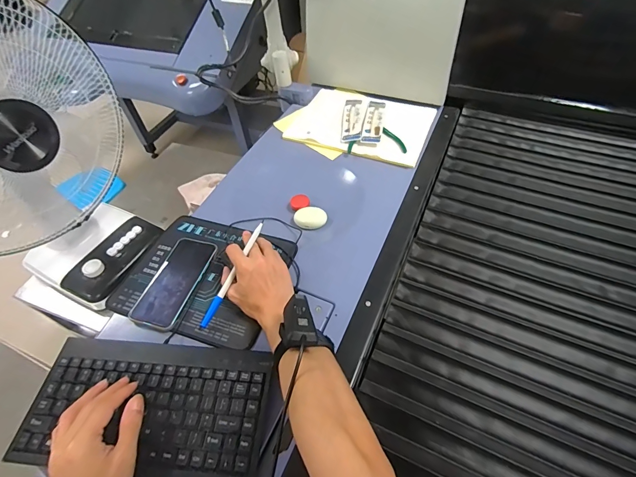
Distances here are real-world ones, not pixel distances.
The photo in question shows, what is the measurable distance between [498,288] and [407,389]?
0.21 metres

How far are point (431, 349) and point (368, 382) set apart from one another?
0.322ft

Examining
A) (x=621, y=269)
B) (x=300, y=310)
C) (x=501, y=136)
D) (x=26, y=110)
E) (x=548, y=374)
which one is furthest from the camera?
(x=501, y=136)

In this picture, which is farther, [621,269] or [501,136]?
[501,136]

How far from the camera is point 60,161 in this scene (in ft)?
2.44

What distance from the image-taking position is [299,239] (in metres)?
0.60

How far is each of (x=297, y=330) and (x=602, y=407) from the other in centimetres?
39.0

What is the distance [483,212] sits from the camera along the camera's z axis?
0.62 m

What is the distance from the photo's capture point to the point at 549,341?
1.544ft

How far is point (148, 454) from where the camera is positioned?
392 mm

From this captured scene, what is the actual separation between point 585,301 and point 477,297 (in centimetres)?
15.1

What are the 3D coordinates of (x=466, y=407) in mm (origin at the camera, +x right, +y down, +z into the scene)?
(185, 211, 425)

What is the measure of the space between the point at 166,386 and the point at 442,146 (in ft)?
2.24

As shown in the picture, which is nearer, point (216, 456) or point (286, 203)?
point (216, 456)

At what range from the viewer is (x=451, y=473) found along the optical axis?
0.39m

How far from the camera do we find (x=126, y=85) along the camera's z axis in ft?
5.24

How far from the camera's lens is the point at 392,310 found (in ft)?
1.68

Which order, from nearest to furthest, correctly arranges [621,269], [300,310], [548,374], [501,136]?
[300,310] → [548,374] → [621,269] → [501,136]

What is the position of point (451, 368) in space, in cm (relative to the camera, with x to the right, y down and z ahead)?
(18.1, 17.5, 46.1)

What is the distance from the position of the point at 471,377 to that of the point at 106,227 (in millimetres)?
978

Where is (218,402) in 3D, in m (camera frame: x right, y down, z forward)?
(-0.120, 0.199, 0.419)

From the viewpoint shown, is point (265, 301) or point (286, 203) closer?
point (265, 301)

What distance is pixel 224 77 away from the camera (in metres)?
1.34
